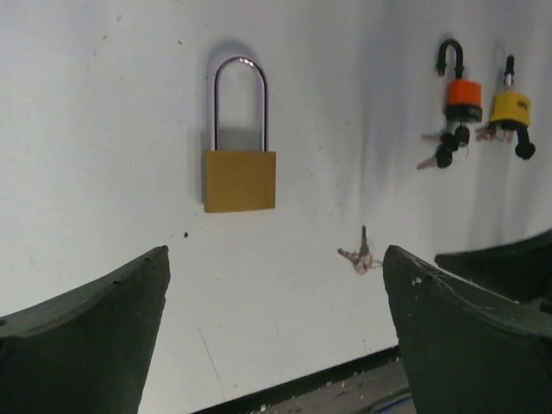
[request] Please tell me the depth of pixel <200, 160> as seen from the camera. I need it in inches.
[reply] 10.7 inches
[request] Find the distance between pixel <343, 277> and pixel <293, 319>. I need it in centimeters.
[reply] 6.6 centimeters
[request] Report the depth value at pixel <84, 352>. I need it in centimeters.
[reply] 8.4 centimeters
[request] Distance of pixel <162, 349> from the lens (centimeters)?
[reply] 27.9 centimeters
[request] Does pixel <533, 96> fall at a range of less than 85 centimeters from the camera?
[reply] yes
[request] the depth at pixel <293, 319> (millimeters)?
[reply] 341 millimeters
